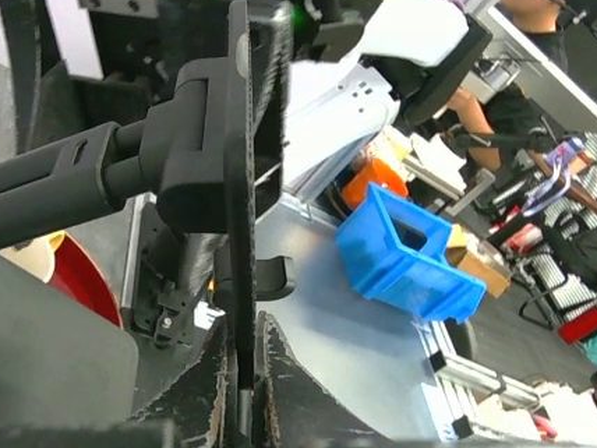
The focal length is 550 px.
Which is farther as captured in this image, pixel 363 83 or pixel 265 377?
pixel 363 83

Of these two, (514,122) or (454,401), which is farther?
(514,122)

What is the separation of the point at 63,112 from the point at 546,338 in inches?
154.24

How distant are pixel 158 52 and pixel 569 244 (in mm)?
3961

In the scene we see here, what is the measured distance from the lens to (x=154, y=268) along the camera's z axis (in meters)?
0.580

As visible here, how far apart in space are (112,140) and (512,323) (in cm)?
369.8

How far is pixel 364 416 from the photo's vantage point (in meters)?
0.666

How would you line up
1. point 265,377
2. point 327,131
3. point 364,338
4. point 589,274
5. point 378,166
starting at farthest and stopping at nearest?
point 589,274, point 378,166, point 364,338, point 327,131, point 265,377

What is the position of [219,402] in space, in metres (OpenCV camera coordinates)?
(-0.012, 0.028, 0.084)

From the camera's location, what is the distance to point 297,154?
553 mm

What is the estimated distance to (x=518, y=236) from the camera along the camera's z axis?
4.018 metres

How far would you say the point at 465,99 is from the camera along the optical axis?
1.446 meters

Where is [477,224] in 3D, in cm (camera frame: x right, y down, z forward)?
(129.6, 0.4, 409.6)

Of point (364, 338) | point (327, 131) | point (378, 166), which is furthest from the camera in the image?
point (378, 166)

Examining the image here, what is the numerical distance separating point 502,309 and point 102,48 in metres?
3.631

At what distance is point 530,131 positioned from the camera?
1.437 m

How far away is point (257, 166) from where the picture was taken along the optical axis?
271 mm

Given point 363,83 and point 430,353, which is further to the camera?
point 430,353

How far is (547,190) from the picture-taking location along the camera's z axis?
318.1 centimetres

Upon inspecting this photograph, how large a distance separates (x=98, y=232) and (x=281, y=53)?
1.416 feet

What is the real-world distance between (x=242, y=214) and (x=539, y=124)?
58.53 inches

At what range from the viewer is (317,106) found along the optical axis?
56.5cm

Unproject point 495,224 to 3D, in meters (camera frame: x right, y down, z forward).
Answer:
(1.470, 0.004, 4.222)
